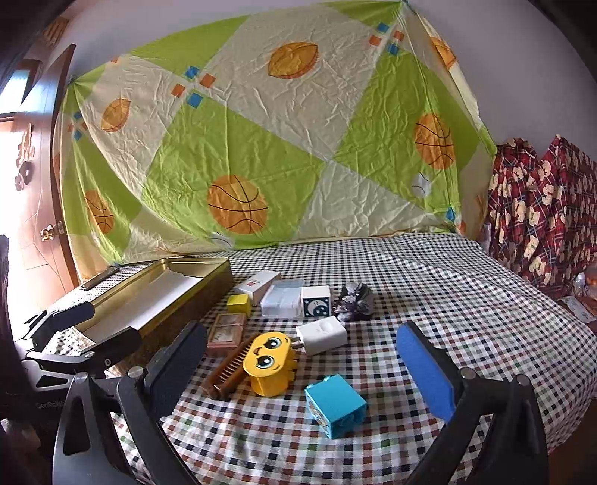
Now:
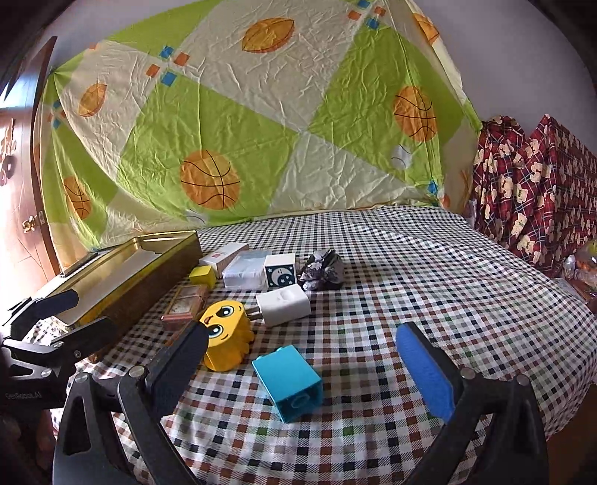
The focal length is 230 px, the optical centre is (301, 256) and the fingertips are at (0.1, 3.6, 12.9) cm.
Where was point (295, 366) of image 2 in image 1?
[344, 392]
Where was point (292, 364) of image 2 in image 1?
[341, 391]
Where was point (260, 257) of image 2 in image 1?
[293, 287]
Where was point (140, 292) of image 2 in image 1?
[178, 318]
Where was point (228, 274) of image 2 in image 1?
[266, 304]
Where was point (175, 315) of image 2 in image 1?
[218, 343]
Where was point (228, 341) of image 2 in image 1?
[280, 371]
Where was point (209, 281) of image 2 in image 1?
[246, 309]
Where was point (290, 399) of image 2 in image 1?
[340, 420]
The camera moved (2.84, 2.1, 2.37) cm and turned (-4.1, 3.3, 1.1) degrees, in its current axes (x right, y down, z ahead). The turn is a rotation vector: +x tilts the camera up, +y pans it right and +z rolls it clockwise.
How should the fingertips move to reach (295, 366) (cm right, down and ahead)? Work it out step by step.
In image 1: (344, 392)
Lens distortion: too large to triangulate
Depth ≈ 13.3 cm
Right of the camera ≈ -0.3 cm
Down from the camera ≈ 6.9 cm
From the fingertips = (right, down, depth) - fingertips = (-0.3, 6.9, 13.3) - (0.1, 3.6, 12.9) = (-0.4, 3.3, 0.4) cm
If I closed now, would that point be between the fingertips? no
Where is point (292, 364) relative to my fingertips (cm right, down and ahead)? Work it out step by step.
In image 1: (341, 391)
Lens distortion: too large to triangulate
Depth ≈ 13.4 cm
Right of the camera ≈ -0.6 cm
Down from the camera ≈ 6.8 cm
From the fingertips = (right, down, depth) - fingertips = (-0.6, 6.8, 13.4) - (0.1, 3.6, 12.9) = (-0.7, 3.2, 0.5) cm
If I closed now, would that point be between the fingertips? no
